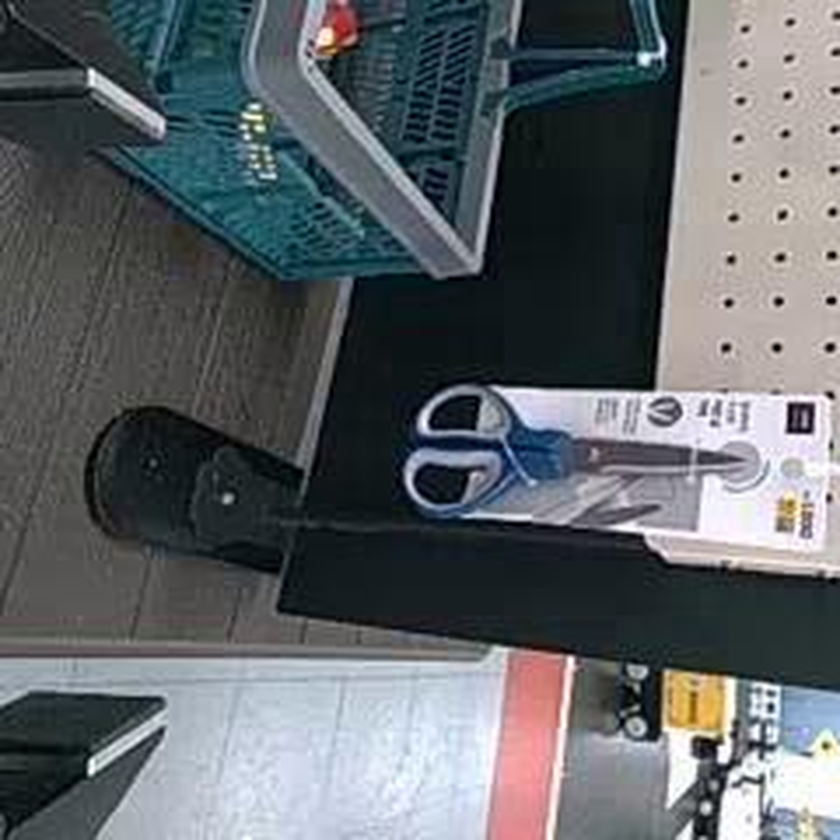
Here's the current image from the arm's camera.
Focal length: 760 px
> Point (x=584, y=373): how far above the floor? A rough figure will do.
approximately 0.22 m
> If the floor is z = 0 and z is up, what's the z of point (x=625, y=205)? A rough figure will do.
approximately 0.23 m
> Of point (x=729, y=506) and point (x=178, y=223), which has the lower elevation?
point (x=178, y=223)
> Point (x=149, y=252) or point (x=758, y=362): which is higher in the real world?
point (x=758, y=362)
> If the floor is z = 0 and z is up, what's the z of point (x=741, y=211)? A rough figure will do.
approximately 0.32 m
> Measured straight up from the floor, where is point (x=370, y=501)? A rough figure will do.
approximately 0.07 m
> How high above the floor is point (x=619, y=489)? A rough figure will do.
approximately 0.28 m
